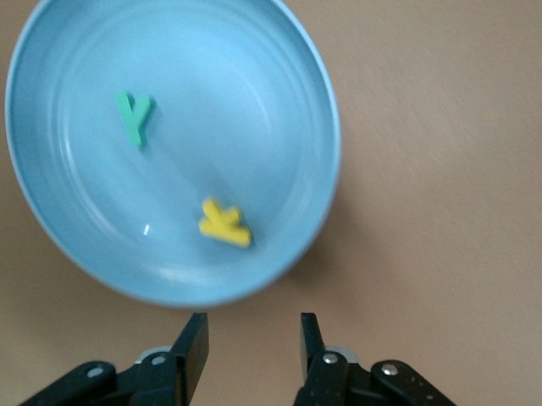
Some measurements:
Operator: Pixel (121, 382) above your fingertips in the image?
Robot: no
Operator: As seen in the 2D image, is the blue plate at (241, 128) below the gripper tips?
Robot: no
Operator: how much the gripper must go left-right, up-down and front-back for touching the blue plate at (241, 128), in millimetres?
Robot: left: 9, up: 106, forward: 42
